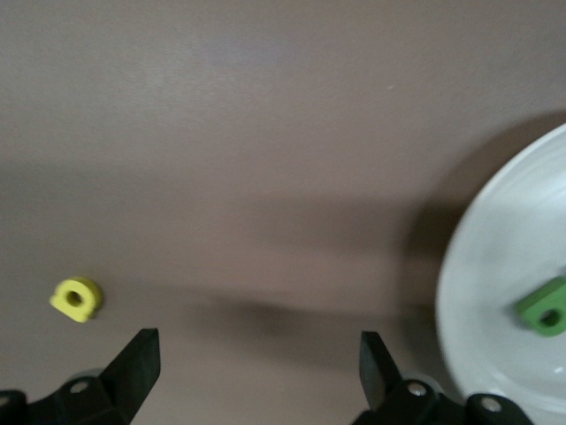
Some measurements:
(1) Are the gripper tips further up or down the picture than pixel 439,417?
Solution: up
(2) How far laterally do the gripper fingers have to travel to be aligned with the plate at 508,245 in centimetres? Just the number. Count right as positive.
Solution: +13.5
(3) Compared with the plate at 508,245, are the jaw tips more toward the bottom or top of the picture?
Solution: bottom
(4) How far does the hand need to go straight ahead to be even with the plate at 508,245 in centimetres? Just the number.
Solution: 2.8
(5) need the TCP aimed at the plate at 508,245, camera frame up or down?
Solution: up
